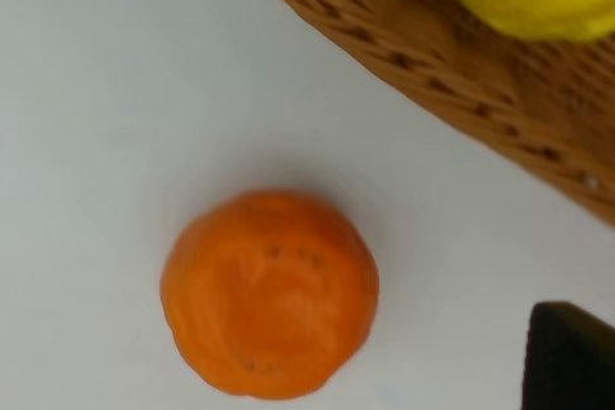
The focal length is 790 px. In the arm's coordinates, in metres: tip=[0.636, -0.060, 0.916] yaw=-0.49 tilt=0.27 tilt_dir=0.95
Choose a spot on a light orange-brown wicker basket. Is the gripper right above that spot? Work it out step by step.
Light orange-brown wicker basket: at (547, 86)
Spot straight below the gripper: (177, 164)
Gap right in the picture ≈ 0.133 m
Gap up in the picture ≈ 0.031 m
Picture right, in the arm's axes = (cos(yaw), sin(yaw)) = (cos(-0.49), sin(-0.49)) = (0.882, -0.471)
Picture up, in the arm's axes = (-sin(yaw), cos(yaw)) = (0.471, 0.882)
Move = gap right · picture right + gap up · picture up = 0.133 · (0.882, -0.471) + 0.031 · (0.471, 0.882) = (0.132, -0.035) m
Target = tip + move = (0.636, -0.060) + (0.132, -0.035) = (0.768, -0.095) m
Length of the move = √(0.132² + (-0.035)²) = 0.137 m
Lined up (within 0.02 m)? 0.137 ≥ 0.02, so no
